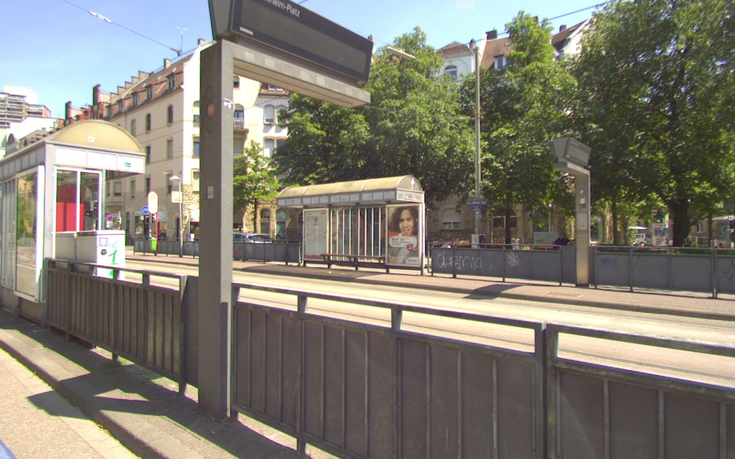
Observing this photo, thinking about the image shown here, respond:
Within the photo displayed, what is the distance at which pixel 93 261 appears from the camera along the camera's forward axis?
16.4 feet

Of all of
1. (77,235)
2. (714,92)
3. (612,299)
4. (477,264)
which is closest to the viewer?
(77,235)

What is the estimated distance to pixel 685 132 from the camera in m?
15.3

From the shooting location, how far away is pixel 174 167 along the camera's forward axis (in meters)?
43.4

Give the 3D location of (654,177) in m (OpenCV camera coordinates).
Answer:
(10.70, -1.89, 17.40)

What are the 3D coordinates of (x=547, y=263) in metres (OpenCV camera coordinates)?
(4.40, 0.81, 11.28)

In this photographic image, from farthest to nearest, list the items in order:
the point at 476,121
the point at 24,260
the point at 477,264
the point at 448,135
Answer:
the point at 476,121 > the point at 448,135 > the point at 477,264 > the point at 24,260

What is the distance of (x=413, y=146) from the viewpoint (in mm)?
22425

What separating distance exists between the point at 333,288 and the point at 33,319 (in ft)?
22.0

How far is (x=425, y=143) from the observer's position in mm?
23216

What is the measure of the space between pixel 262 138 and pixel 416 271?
3527cm

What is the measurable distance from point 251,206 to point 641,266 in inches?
1539

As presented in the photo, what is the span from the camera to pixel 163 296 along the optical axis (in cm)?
1015

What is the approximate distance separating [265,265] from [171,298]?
822cm

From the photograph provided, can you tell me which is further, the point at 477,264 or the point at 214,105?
the point at 477,264

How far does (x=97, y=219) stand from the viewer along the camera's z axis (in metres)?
6.53

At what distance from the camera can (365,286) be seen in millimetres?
12036

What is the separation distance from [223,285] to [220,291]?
5.24 feet

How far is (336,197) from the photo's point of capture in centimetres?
1390

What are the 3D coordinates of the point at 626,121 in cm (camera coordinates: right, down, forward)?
(965, -393, 1730)

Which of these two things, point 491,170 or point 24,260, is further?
point 491,170

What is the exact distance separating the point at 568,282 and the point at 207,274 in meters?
11.7

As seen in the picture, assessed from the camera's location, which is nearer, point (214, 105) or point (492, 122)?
point (214, 105)
